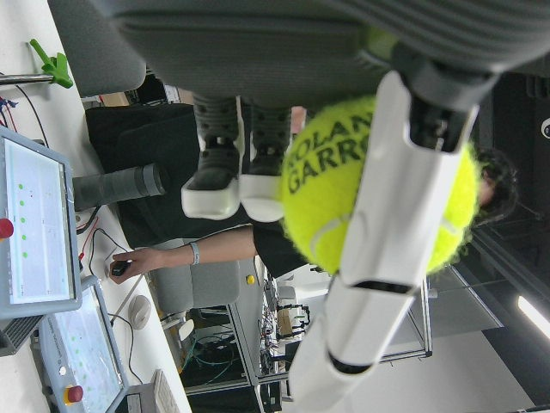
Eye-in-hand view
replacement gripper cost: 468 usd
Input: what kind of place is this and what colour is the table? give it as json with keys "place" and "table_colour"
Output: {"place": "indoor lab or workshop", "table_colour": "white"}
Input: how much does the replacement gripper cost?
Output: the replacement gripper costs 468 usd.
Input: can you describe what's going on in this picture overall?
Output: a robotic hand with white and black fingers is holding a yellow-green tennis ball close to the camera. the view is turned sideways, and behind the hand there's a person in dark clothes reaching over a white table. there are also a couple of tablet-like control screens with red buttons on the table.
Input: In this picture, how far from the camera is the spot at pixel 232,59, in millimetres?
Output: Roughly 101 mm.
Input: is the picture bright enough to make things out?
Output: yes, it's lit well enough to make things out, though the upper right area is fairly dark.
